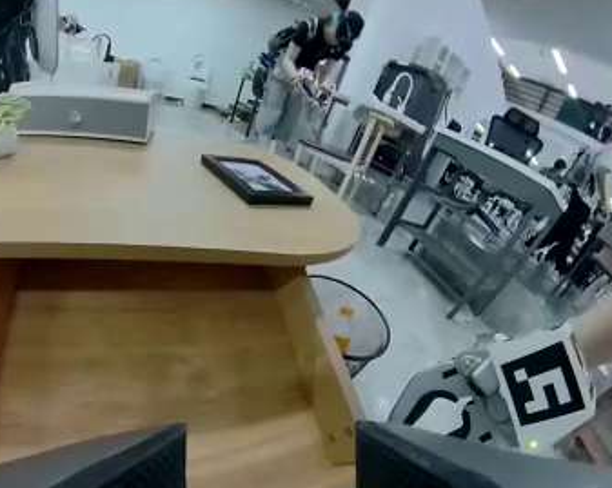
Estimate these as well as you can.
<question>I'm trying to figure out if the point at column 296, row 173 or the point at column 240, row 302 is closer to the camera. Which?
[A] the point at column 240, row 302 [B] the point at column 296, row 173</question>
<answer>A</answer>
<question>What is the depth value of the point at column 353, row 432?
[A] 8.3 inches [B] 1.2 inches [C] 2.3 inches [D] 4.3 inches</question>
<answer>A</answer>
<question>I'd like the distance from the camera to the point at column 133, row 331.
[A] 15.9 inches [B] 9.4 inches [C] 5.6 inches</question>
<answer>B</answer>
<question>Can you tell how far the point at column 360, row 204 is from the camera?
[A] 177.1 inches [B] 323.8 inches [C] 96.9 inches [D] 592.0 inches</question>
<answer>C</answer>
